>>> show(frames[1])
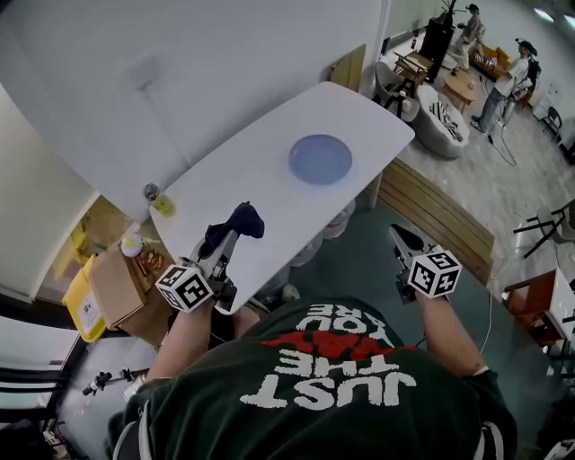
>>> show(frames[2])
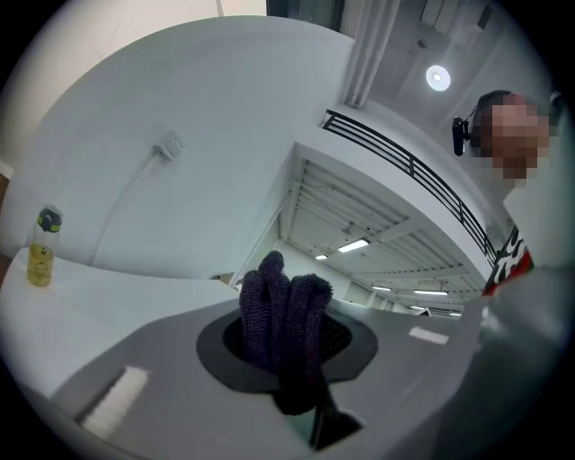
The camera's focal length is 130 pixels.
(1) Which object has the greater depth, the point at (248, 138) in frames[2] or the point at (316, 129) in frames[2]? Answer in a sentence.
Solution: Checking the point at (248, 138) in frames[2] against the point at (316, 129) in frames[2], the farther from the camera turns out to be the point at (316, 129) in frames[2].
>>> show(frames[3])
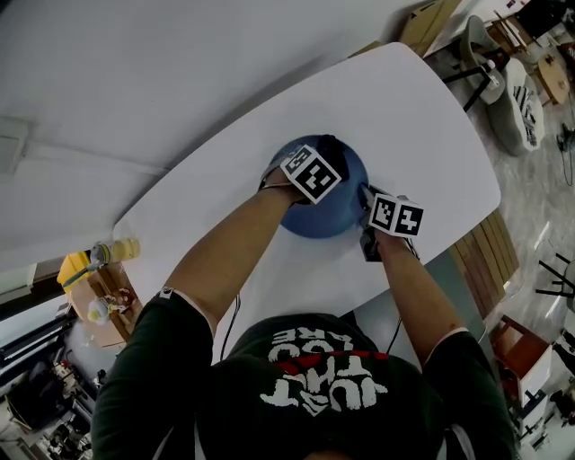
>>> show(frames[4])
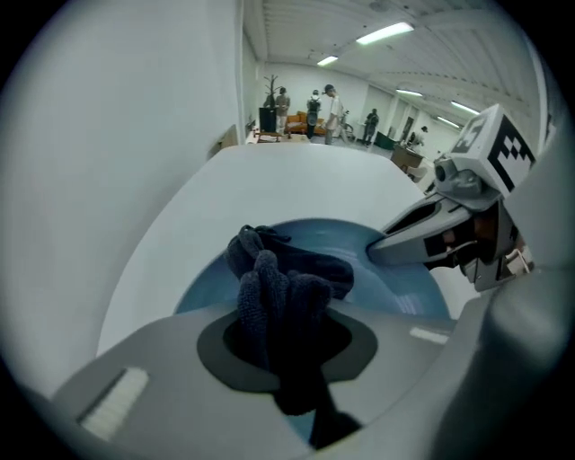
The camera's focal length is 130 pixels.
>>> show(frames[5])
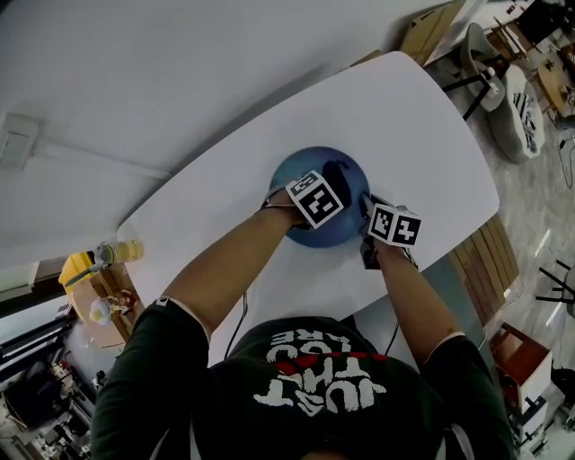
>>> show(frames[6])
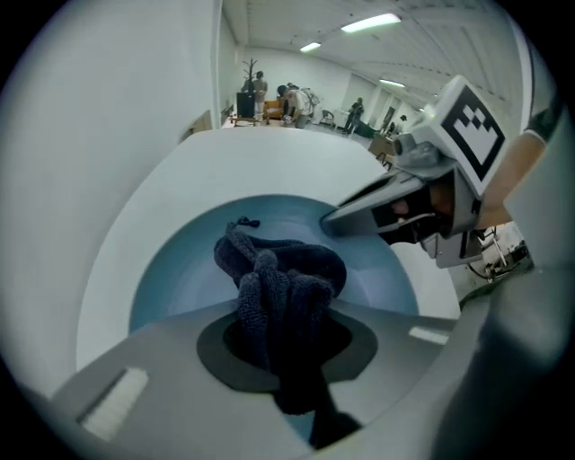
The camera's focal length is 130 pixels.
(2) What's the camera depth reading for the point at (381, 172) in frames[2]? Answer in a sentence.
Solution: The camera's distance to the point at (381, 172) in frames[2] comes out to 1.32 m.
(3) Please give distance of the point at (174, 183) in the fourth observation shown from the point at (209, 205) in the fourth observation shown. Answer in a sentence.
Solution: The actual distance between the point at (174, 183) in the fourth observation shown and the point at (209, 205) in the fourth observation shown is close to 0.30 m.
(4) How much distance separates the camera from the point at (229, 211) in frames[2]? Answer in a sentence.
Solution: The depth of the point at (229, 211) in frames[2] is 1.00 m.
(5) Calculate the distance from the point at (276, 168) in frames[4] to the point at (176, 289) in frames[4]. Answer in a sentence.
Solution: distance from the point at (276, 168) in frames[4] to the point at (176, 289) in frames[4] is roughly 0.31 m
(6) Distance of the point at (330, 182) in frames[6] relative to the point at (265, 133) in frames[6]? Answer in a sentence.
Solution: The distance separating the point at (265, 133) in frames[6] and the point at (330, 182) in frames[6] is roughly 0.28 m.
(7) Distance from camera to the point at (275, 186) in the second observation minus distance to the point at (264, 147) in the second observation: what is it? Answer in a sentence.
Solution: Along the optical axis, the point at (275, 186) in the second observation is offset behind the point at (264, 147) in the second observation by 0.71 m.
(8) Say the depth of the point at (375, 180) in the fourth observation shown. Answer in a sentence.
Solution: The point at (375, 180) in the fourth observation shown has a depth from the camera of 0.29 m.
